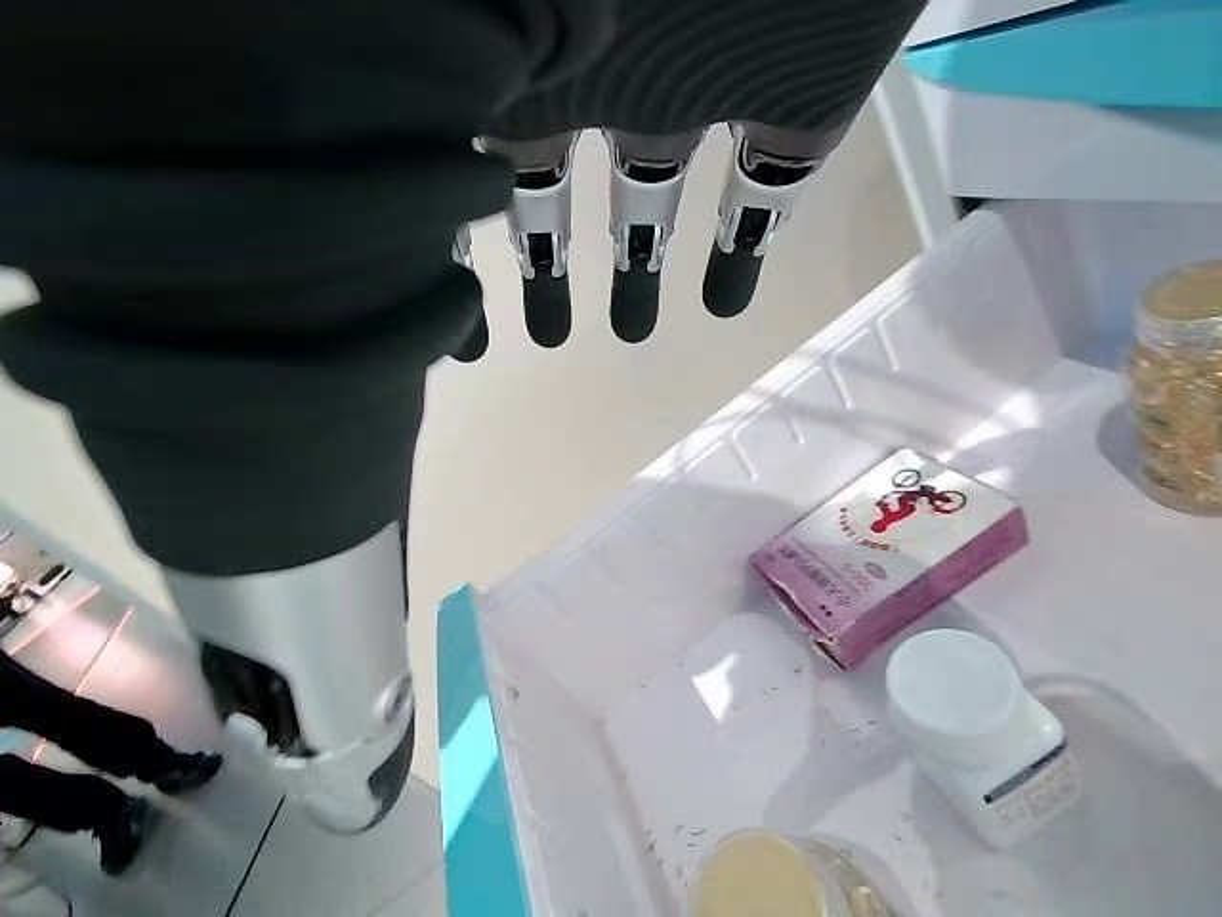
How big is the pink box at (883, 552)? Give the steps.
Physical span ≈ 10.8 cm
Opposite edges: (797, 614), (980, 483)
Span in the image = √((980 - 797)² + (614 - 483)²) = 225 px
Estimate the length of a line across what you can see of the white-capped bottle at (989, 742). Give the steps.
Physical span ≈ 7.3 cm
Opposite edges: (907, 640), (1049, 818)
Span in the image = √((1049 - 907)² + (818 - 640)²) = 228 px
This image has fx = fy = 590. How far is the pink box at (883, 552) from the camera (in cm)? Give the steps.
Depth = focal length · physical span / span in the image = 590 · 10.8 / 225 = 28.3 cm
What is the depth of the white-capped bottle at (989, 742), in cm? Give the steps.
Depth = focal length · physical span / span in the image = 590 · 7.3 / 228 = 18.9 cm
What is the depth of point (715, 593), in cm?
32.2
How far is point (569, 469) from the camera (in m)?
0.60
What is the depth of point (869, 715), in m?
0.25
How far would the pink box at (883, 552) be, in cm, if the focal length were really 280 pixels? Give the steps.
Depth = focal length · physical span / span in the image = 280 · 10.8 / 225 = 13.4 cm
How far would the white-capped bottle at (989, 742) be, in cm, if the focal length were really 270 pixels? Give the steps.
Depth = focal length · physical span / span in the image = 270 · 7.3 / 228 = 8.6 cm
